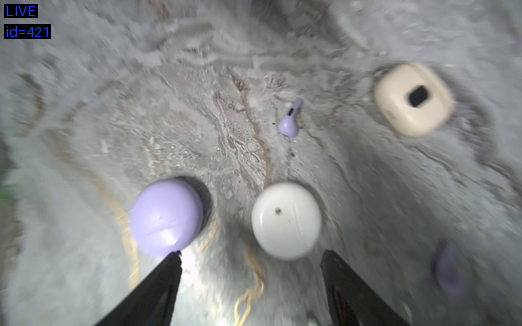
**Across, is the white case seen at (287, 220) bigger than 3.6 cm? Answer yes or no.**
yes

